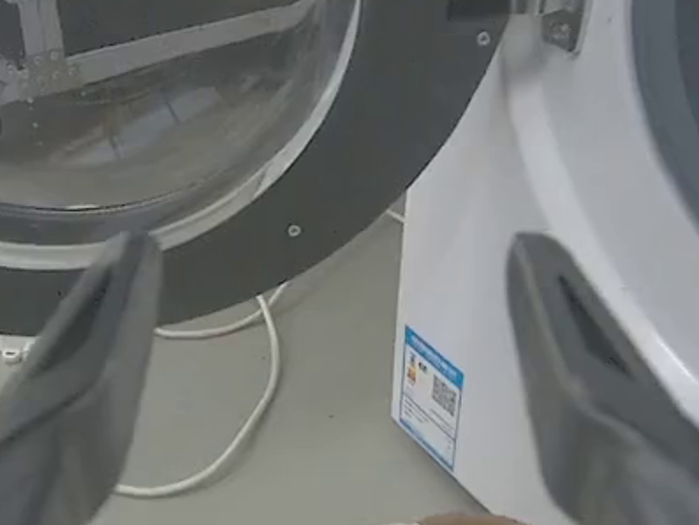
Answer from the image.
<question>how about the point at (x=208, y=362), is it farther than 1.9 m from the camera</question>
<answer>No</answer>
